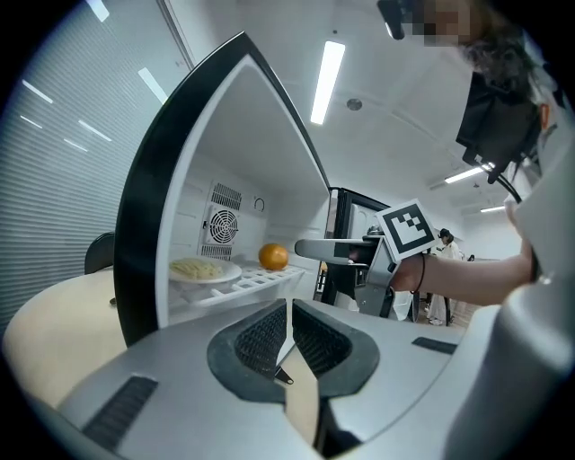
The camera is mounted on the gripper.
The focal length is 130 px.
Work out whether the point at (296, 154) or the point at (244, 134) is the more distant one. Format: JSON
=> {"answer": "point at (296, 154)"}
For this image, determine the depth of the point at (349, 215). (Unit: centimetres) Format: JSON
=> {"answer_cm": 37.2}
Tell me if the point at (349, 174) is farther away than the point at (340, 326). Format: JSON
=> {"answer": true}
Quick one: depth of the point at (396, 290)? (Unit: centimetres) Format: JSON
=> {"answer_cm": 14.7}
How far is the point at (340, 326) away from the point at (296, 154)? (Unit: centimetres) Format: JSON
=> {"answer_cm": 24.1}
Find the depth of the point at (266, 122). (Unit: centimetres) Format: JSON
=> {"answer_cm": 14.8}
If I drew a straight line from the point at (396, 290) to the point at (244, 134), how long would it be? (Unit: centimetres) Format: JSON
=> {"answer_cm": 30.9}
